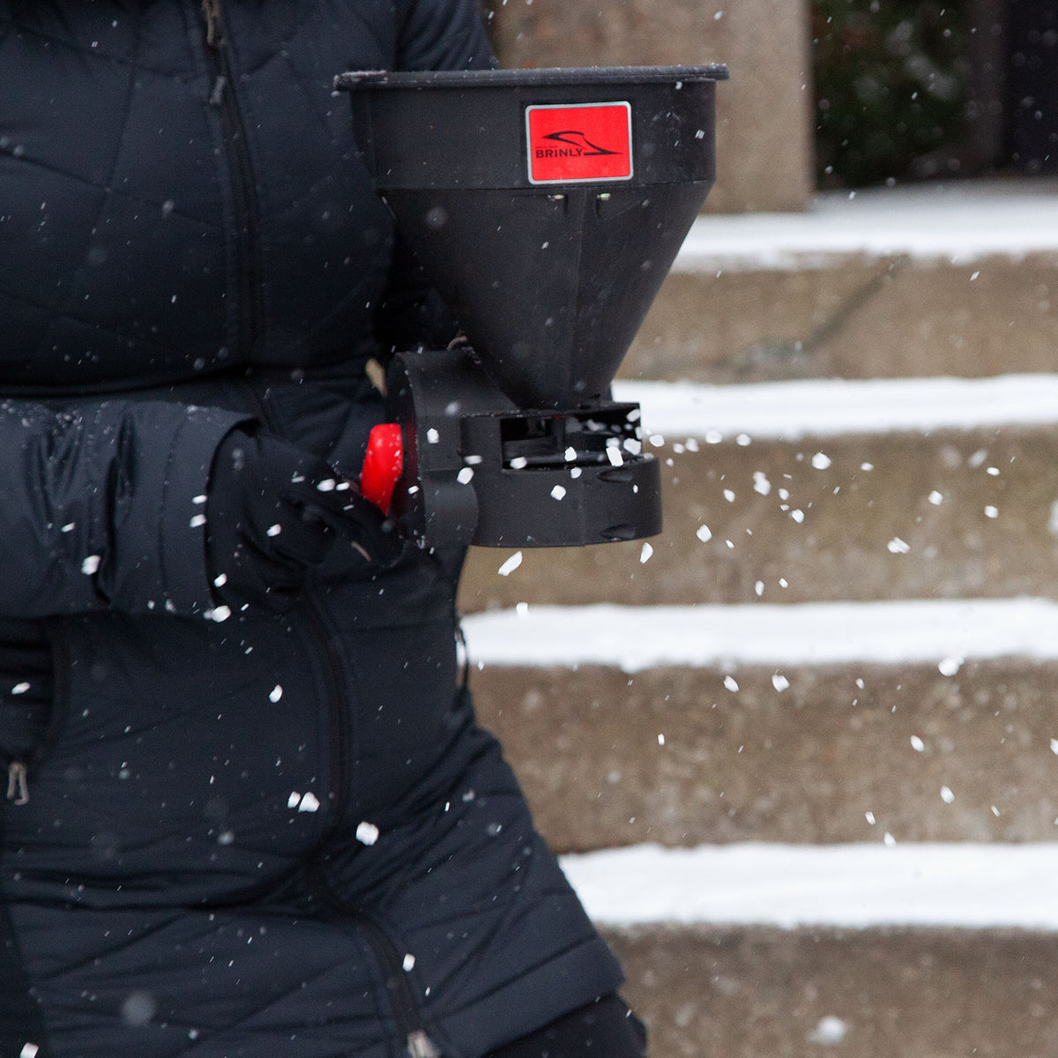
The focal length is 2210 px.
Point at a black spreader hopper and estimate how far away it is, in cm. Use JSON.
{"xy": [531, 286], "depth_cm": 118.6}
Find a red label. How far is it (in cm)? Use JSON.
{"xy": [578, 142], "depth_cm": 113.7}
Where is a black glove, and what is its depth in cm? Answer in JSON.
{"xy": [284, 520], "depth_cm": 122.2}
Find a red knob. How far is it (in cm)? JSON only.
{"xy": [382, 465], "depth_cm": 124.5}
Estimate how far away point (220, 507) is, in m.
1.211
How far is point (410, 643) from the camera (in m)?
1.381
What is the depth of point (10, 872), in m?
1.313
